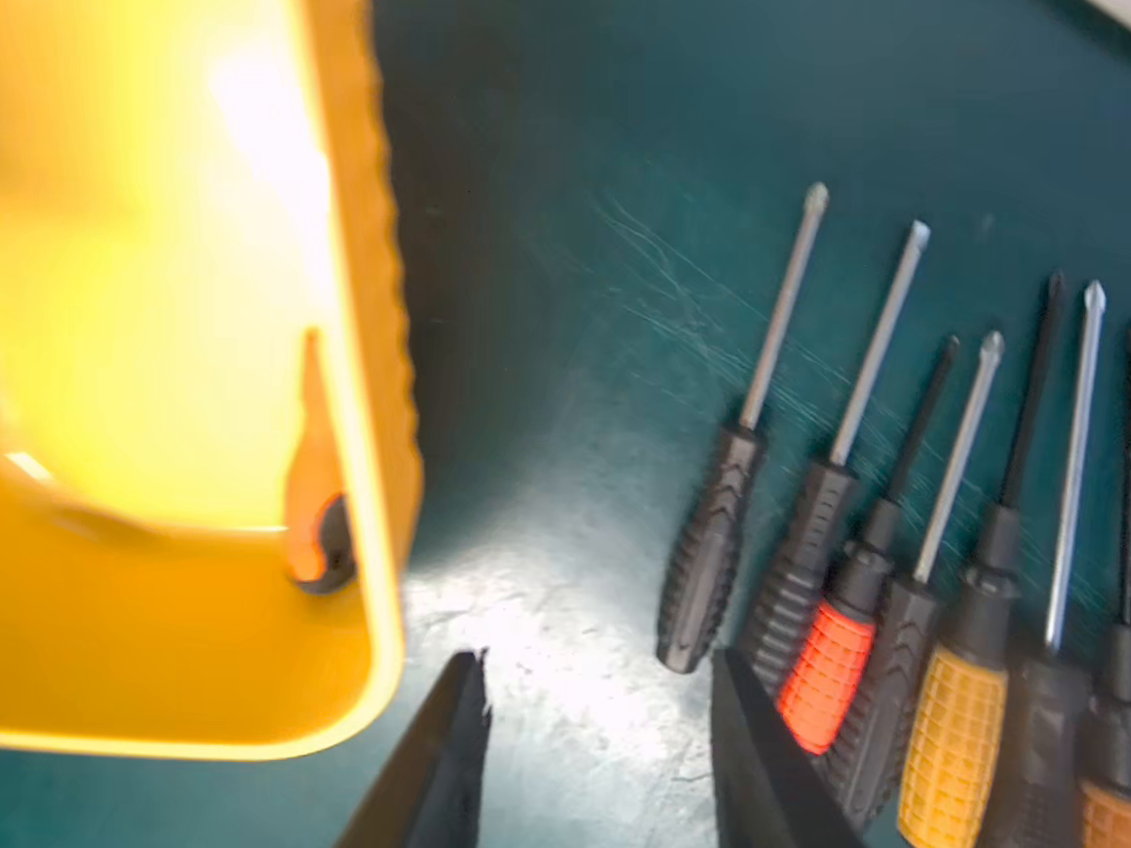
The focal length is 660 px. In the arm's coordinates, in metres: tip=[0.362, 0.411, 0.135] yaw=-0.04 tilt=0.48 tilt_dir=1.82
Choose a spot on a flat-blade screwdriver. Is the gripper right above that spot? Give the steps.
Flat-blade screwdriver: at (702, 569)
Spot straight below the gripper: (634, 512)
Gap right in the image ≈ 0.022 m
Gap up in the image ≈ -0.013 m
Image right, in the arm's axes = (cos(yaw), sin(yaw)) = (cos(-0.04), sin(-0.04)) = (0.999, -0.040)
Image up, in the arm's axes = (-sin(yaw), cos(yaw)) = (0.040, 0.999)
Move = gap right · image right + gap up · image up = 0.022 · (0.999, -0.040) + (-0.013) · (0.040, 0.999) = (0.021, -0.014) m
New position = tip + move = (0.362, 0.411) + (0.021, -0.014) = (0.383, 0.397) m
Distance to move = √(0.021² + (-0.014)²) = 0.025 m
Lined up (within 0.02 m)? 0.025 ≥ 0.02, so no
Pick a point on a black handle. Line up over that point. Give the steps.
Black handle: at (780, 618)
Spot straight below the gripper: (634, 512)
Gap right in the image ≈ 0.044 m
Gap up in the image ≈ -0.024 m
Image right, in the arm's axes = (cos(yaw), sin(yaw)) = (cos(-0.04), sin(-0.04)) = (0.999, -0.040)
Image up, in the arm's axes = (-sin(yaw), cos(yaw)) = (0.040, 0.999)
Move = gap right · image right + gap up · image up = 0.044 · (0.999, -0.040) + (-0.024) · (0.040, 0.999) = (0.043, -0.026) m
New position = tip + move = (0.362, 0.411) + (0.043, -0.026) = (0.405, 0.385) m
Distance to move = √(0.043² + (-0.026)²) = 0.050 m
Lined up before moving (within 0.02 m)? 0.050 ≥ 0.02, so no
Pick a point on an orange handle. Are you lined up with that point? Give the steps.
Orange handle: at (819, 691)
Spot straight below the gripper: (634, 512)
Gap right in the image ≈ 0.056 m
Gap up in the image ≈ -0.044 m
Image right, in the arm's axes = (cos(yaw), sin(yaw)) = (cos(-0.04), sin(-0.04)) = (0.999, -0.040)
Image up, in the arm's axes = (-sin(yaw), cos(yaw)) = (0.040, 0.999)
Move = gap right · image right + gap up · image up = 0.056 · (0.999, -0.040) + (-0.044) · (0.040, 0.999) = (0.054, -0.046) m
New position = tip + move = (0.362, 0.411) + (0.054, -0.046) = (0.416, 0.365) m
Distance to move = √(0.054² + (-0.046)²) = 0.071 m
Lined up (within 0.02 m)? 0.071 ≥ 0.02, so no
